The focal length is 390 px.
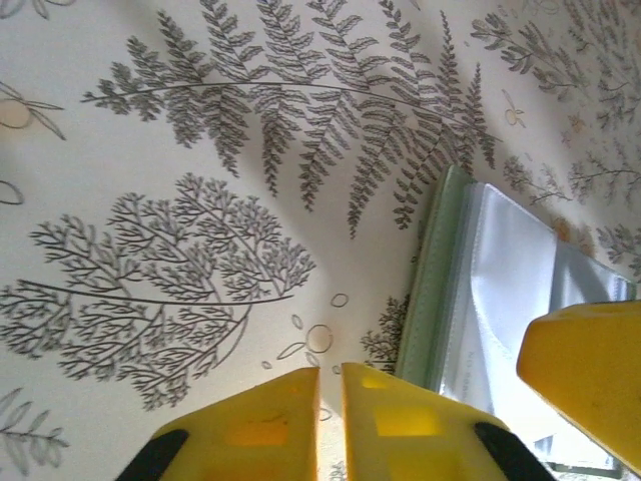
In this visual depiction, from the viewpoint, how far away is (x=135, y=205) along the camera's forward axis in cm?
9.7

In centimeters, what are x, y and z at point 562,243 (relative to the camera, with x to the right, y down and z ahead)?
(11.7, 0.1, 19.0)

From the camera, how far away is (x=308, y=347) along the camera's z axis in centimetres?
11.8

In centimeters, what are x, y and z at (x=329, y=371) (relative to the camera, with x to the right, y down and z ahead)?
(0.2, 4.0, 12.1)

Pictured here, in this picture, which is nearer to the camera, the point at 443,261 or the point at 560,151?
the point at 443,261

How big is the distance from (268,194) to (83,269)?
0.169 feet

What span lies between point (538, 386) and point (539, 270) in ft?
0.314

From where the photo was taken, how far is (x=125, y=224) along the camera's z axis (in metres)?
0.095

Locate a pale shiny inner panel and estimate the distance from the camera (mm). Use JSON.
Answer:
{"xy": [506, 281], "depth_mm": 164}

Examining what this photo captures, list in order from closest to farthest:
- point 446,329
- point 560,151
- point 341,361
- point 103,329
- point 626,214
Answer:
1. point 103,329
2. point 341,361
3. point 446,329
4. point 560,151
5. point 626,214

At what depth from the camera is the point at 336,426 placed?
120 millimetres

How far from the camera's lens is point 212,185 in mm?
107

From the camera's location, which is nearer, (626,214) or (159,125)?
(159,125)

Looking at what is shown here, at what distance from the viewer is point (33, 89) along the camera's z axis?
0.088m

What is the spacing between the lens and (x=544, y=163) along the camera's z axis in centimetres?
19.8

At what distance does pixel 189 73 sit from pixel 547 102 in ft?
0.613

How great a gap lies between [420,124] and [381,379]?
0.106 m

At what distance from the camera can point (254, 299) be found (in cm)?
11.1
